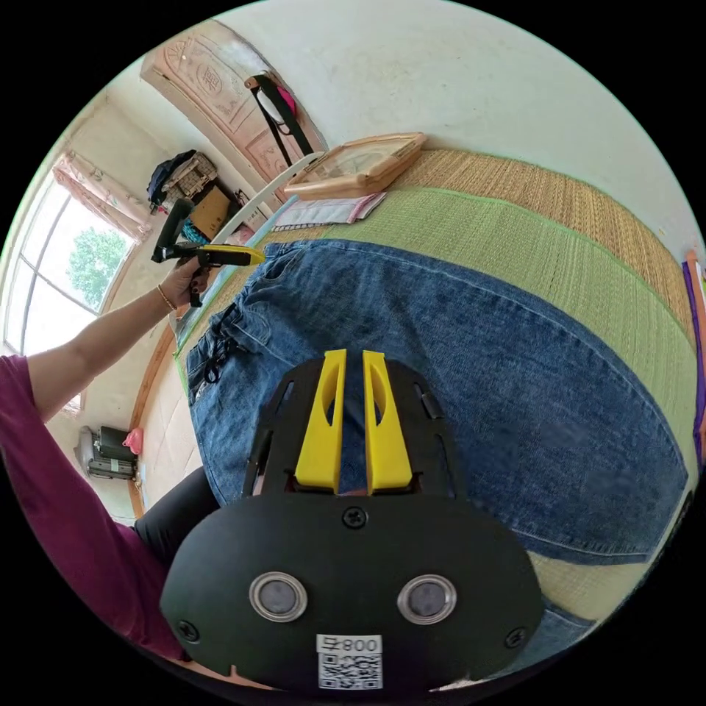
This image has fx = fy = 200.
In terms of distance from the camera, does point (211, 201) exceed point (526, 453)? -> Yep
Depth order question: does point (492, 324) come after point (329, 502) going away from the camera? -> Yep
distance from point (410, 175) to point (445, 365)? In cm, please. Just the number. -> 49
Which would the camera see as farther away: point (445, 365) or point (410, 175)? -> point (410, 175)
How far back from the lens is point (204, 215)? In cm, please. Just the number. -> 125
